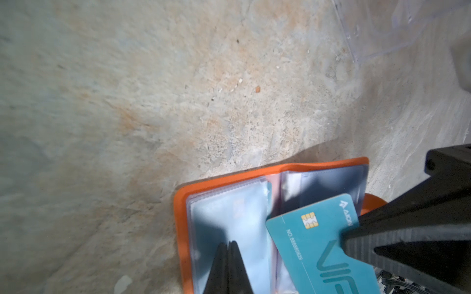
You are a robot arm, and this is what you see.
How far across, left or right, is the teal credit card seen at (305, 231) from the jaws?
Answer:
right: 0.05 m
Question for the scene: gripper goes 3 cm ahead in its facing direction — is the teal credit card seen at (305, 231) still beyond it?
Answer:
no
